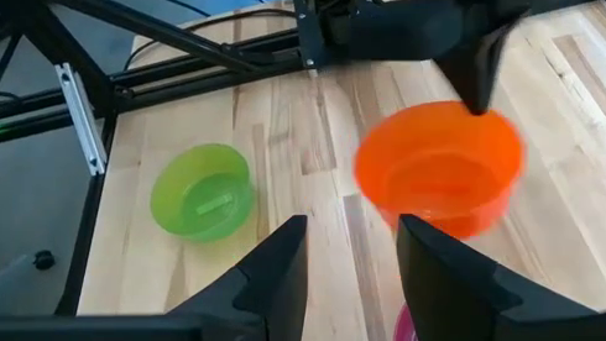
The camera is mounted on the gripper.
| viewer distance to the point at [280, 318] | 6.7 cm |
| the point at [83, 185] camera distance | 56.5 cm |
| the point at [380, 263] → the point at [397, 294] length | 3.5 cm |
| the point at [256, 256] range from camera | 8.0 cm |
| greater camera distance (the point at [397, 294], the point at [208, 67]) | The point at [208, 67] |
| the point at [142, 38]/the point at [380, 263] farther from lens | The point at [142, 38] |
| the point at [208, 67] → the point at [83, 185] length | 24.6 cm |
